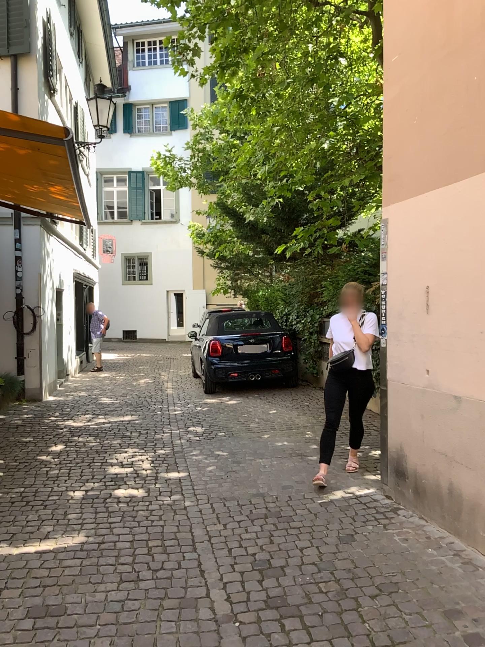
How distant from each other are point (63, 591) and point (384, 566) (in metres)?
1.71

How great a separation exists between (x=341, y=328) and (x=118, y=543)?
237 cm

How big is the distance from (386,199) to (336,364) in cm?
137

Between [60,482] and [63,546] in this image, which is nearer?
[63,546]

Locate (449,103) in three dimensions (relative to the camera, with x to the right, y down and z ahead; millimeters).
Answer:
(1251, -1322, 3275)

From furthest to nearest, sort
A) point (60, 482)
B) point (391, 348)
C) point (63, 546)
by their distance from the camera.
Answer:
1. point (60, 482)
2. point (391, 348)
3. point (63, 546)

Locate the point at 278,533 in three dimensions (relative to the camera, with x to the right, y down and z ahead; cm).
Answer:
(22, 135, 344)

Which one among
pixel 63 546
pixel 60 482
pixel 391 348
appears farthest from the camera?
pixel 60 482

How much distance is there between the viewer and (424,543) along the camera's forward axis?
127 inches

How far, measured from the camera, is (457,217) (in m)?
3.23

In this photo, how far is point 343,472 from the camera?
14.9 feet

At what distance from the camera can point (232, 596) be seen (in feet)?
8.94

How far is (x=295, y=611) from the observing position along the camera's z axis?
258 centimetres

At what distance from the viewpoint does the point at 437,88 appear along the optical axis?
3396 millimetres

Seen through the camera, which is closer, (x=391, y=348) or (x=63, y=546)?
(x=63, y=546)

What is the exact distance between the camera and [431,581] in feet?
9.16

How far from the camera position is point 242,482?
174 inches

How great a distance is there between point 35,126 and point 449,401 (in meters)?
3.38

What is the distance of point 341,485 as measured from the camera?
427 cm

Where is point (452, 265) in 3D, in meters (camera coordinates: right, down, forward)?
(1.27, -0.34, 3.29)

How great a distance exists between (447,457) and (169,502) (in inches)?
78.6

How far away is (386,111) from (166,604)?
356cm
